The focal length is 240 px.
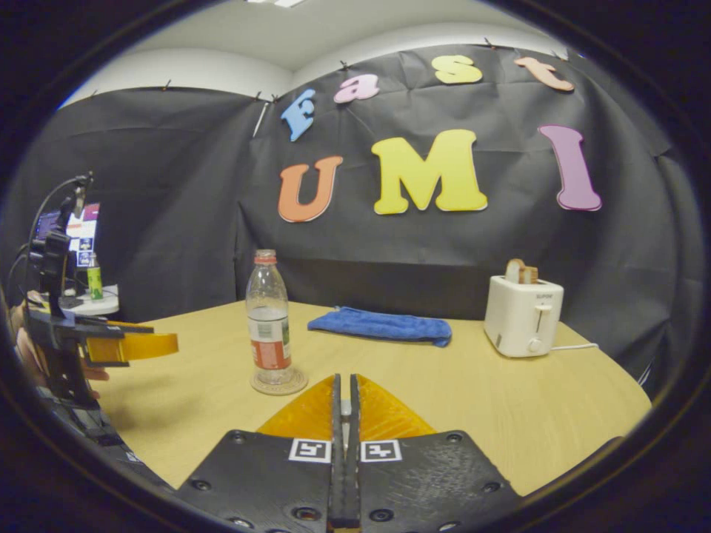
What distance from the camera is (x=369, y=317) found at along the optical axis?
0.619 m

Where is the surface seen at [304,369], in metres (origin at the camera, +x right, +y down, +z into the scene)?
(-0.089, 0.203, 0.368)

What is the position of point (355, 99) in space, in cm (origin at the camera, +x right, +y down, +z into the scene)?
(0.7, -85.5, 80.5)

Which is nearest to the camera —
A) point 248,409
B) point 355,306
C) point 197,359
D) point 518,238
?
point 248,409

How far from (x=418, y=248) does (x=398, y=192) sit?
219mm

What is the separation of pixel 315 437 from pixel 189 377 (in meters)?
0.355

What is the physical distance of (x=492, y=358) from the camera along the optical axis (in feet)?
1.236

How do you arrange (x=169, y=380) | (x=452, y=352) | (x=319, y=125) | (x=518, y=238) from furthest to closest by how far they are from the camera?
(x=319, y=125) → (x=518, y=238) → (x=452, y=352) → (x=169, y=380)

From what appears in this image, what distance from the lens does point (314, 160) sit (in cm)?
90.7

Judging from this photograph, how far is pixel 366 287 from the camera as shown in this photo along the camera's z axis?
0.763m

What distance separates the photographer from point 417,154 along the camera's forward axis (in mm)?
675

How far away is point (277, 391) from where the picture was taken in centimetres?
28.1

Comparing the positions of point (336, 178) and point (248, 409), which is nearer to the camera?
point (248, 409)

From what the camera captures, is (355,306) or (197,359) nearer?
(197,359)

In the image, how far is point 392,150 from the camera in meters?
0.722

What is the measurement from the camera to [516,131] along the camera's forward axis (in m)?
0.476

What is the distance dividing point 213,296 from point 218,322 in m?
0.533

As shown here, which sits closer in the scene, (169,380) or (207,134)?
(169,380)

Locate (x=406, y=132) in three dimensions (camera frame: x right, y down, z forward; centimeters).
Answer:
(18.3, -53.9, 69.1)

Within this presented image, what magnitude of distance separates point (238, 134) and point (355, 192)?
97.4 cm

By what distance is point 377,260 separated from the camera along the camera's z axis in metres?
0.745

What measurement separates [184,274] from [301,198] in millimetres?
701

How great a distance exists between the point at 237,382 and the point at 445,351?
0.405 m
